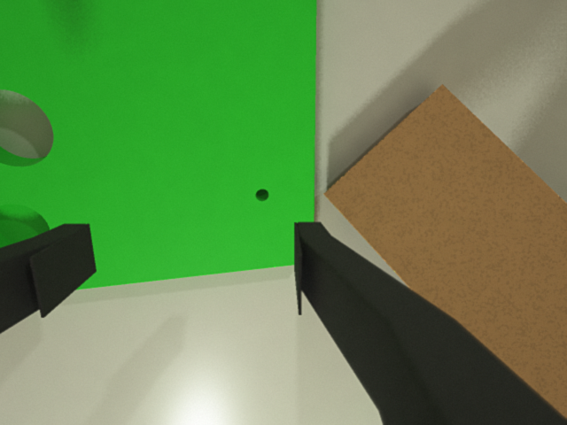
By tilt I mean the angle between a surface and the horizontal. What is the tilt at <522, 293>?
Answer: 33 deg
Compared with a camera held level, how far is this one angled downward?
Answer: 63 deg
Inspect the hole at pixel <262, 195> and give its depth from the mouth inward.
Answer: 0.7 cm
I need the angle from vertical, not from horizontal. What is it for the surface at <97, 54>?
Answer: 90 deg
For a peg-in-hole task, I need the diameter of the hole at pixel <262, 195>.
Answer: 0.7 cm
